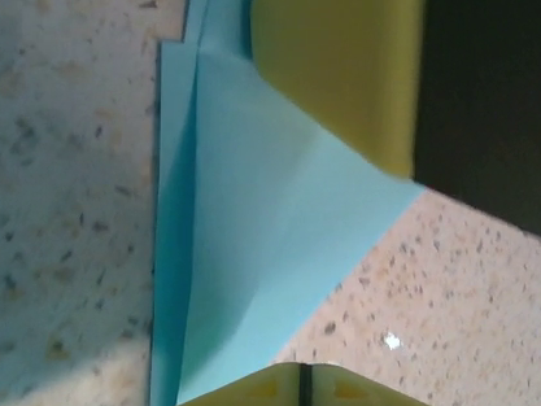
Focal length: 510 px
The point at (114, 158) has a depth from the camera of 8.9 cm.
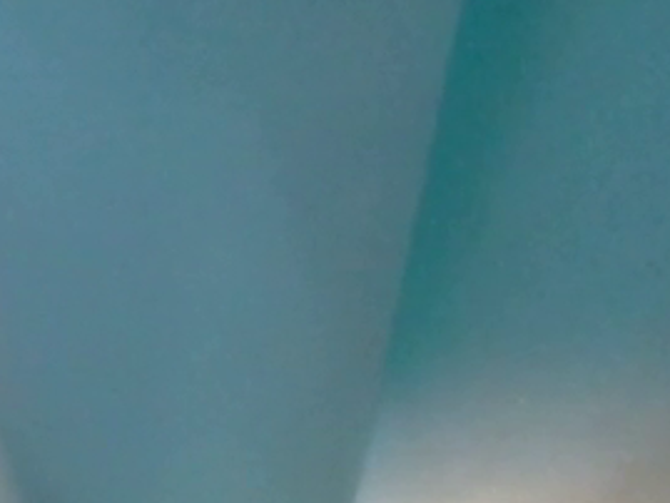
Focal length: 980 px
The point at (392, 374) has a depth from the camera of 7.3 cm.
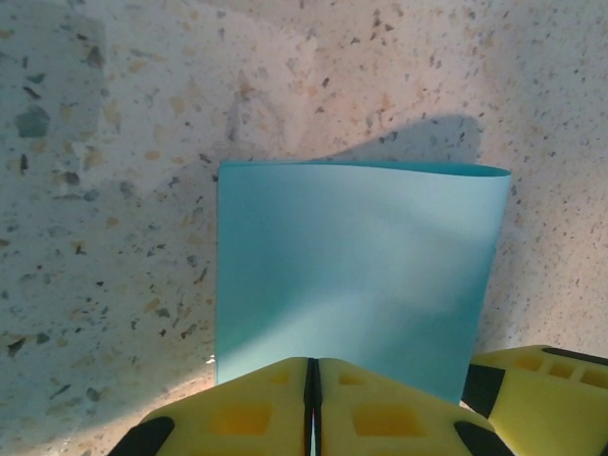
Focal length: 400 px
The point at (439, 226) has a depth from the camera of 11.5 cm.
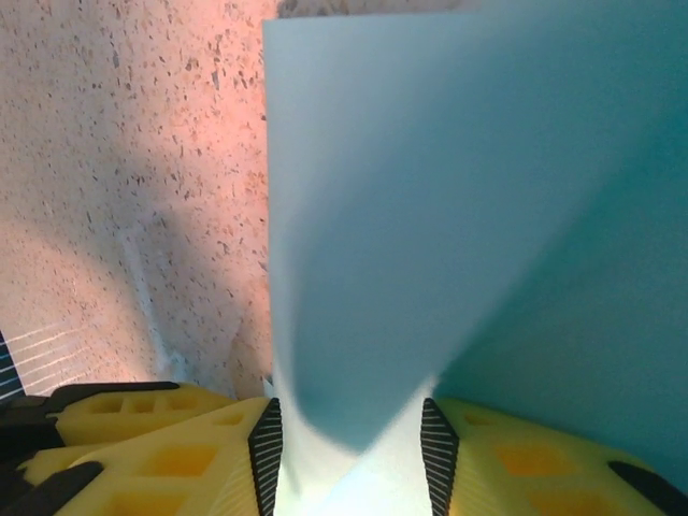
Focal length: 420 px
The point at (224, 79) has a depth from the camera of 10.4 cm.
